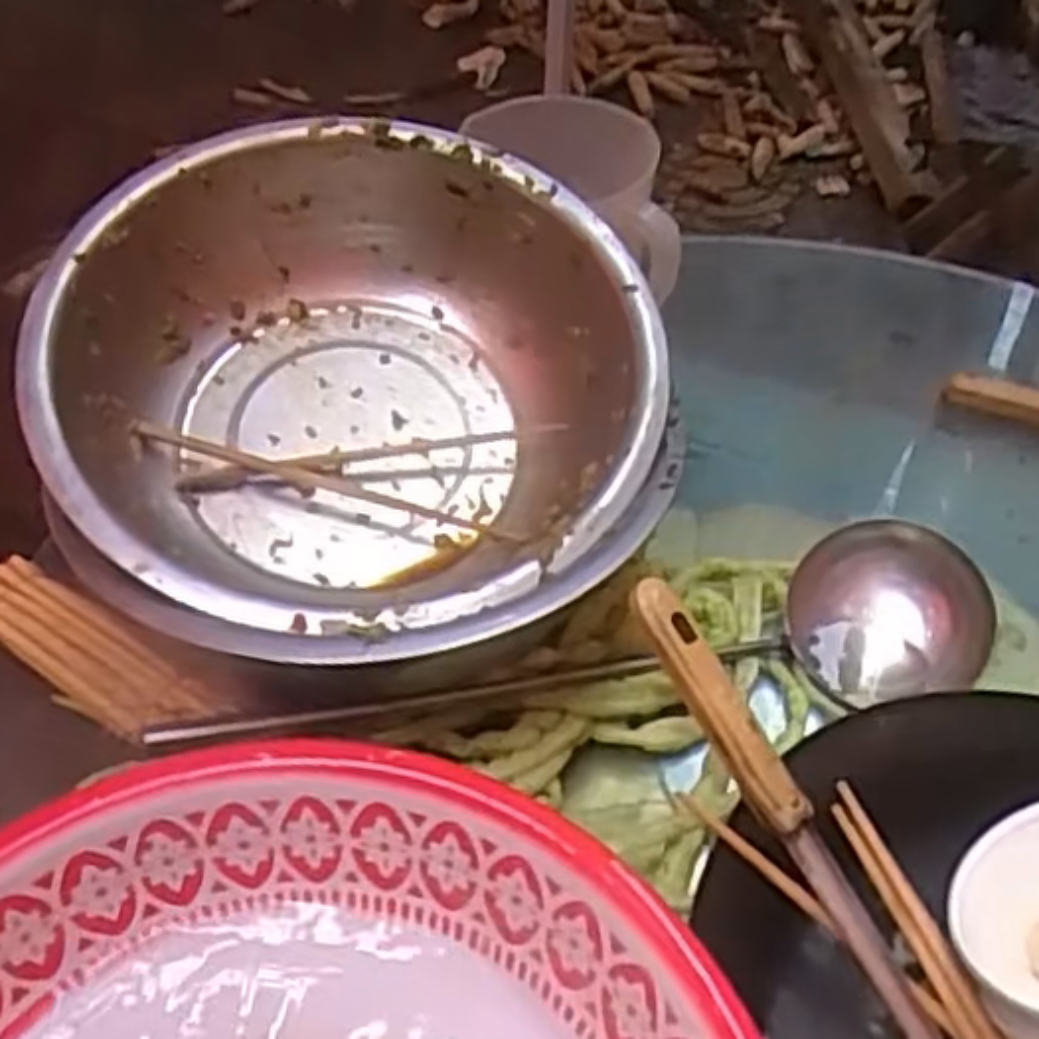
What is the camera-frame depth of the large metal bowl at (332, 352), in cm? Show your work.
Edge pixels: (14, 389), (671, 389)
Physical span across the view ~ 38.4 cm
Apparent span = 671 - 14 = 657 px
Focal length ~ 1180 px
Distance = focal length * physical span / apparent span = 1180 * 38.4 / 657 = 69.0 cm
